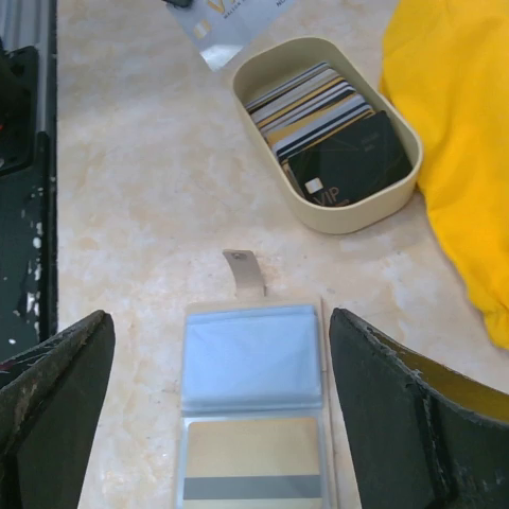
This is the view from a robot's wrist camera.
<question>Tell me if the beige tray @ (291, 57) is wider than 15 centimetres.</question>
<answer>No.</answer>
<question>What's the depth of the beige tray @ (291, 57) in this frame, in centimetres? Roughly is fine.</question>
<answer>It's roughly 42 centimetres from the lens.</answer>
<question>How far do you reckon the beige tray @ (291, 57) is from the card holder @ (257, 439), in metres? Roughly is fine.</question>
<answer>The distance is about 0.33 metres.</answer>
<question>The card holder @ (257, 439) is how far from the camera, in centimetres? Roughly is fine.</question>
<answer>Somewhere near 29 centimetres.</answer>
